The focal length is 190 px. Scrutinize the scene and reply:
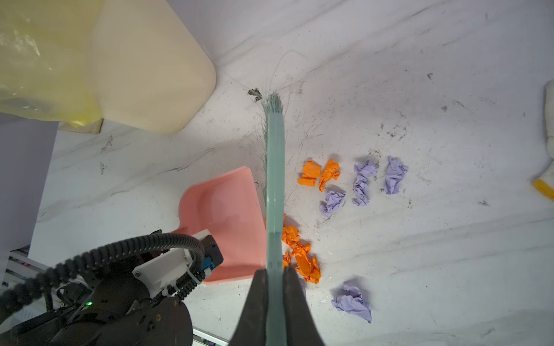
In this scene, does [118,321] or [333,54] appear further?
[333,54]

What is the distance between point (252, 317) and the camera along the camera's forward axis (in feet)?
0.214

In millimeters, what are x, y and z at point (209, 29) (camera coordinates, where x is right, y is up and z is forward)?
(-140, 283, 427)

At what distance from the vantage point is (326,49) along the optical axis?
366 mm

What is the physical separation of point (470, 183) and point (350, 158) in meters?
0.175

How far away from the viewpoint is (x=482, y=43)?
1.018 feet

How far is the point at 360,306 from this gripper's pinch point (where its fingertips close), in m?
0.274

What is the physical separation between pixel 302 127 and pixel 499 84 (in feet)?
1.001

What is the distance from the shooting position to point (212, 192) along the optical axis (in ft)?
1.232

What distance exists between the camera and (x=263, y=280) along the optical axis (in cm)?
8.3

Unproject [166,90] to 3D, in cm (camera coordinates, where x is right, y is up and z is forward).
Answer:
(-17.6, 12.0, 32.2)

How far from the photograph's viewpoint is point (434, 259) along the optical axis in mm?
295

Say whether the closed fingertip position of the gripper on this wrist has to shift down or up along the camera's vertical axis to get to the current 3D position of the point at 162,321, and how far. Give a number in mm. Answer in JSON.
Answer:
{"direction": "down", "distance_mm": 65}

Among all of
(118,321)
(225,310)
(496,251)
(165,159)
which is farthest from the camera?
(165,159)

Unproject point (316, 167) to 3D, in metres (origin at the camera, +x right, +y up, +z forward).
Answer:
(0.076, 0.000, 0.341)

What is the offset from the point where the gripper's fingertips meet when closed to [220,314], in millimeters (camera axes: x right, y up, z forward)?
(-97, -202, 263)

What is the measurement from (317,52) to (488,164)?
1.060ft

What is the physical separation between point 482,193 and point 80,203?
78.9 cm

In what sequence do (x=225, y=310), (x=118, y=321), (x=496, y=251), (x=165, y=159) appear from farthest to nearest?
(x=165, y=159), (x=225, y=310), (x=496, y=251), (x=118, y=321)

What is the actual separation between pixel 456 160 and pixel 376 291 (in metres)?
0.229

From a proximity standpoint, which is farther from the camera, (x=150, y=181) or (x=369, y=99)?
(x=150, y=181)

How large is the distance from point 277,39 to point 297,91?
11.3cm

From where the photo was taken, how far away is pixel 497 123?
0.296 m

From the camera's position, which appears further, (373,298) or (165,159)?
(165,159)

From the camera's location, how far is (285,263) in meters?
0.330

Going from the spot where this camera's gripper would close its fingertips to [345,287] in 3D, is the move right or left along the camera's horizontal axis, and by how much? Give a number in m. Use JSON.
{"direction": "right", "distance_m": 0.116}

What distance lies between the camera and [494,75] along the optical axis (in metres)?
0.303
